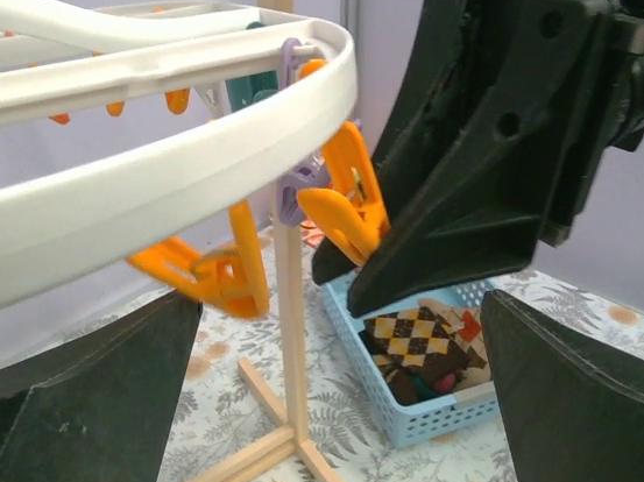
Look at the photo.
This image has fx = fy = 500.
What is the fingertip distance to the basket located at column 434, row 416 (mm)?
430

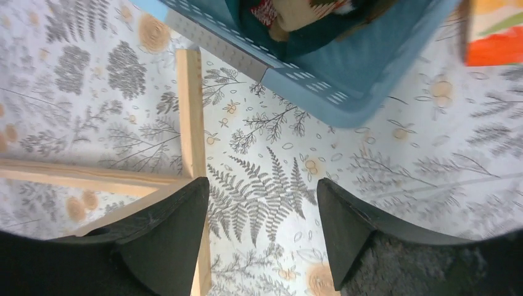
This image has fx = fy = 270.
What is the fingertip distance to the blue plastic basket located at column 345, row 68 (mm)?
125

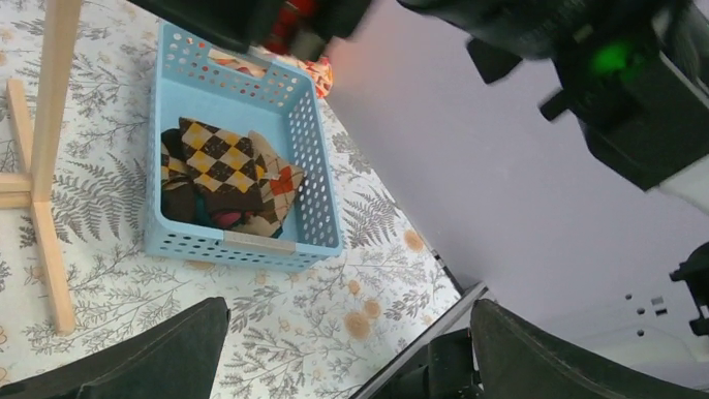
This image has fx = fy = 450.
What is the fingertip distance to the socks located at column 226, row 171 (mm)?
398

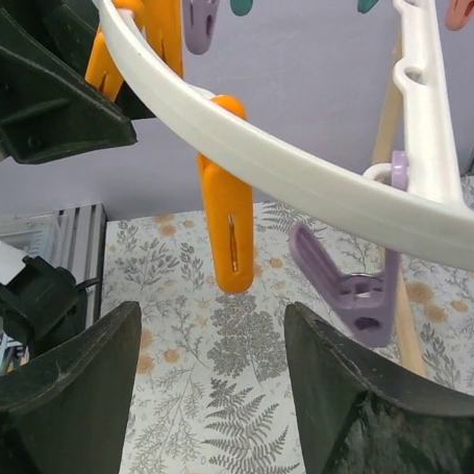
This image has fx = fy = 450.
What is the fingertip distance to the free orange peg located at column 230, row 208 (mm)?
34

